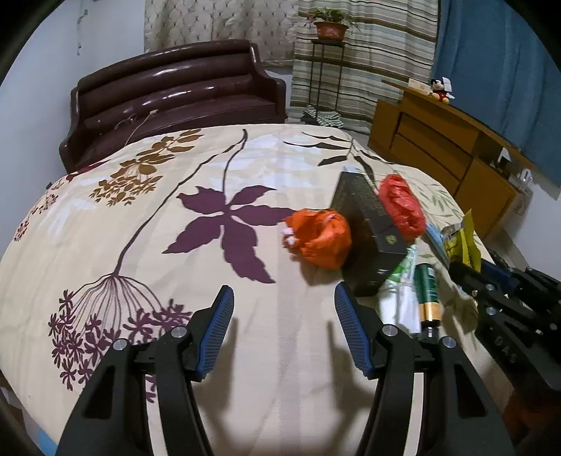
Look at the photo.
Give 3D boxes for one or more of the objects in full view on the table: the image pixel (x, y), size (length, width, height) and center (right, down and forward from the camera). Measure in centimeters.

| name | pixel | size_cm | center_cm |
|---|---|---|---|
| orange plastic bag | [323, 237] | [5.2, 3.4, 3.9] | [2.4, 1.1, 16.0] |

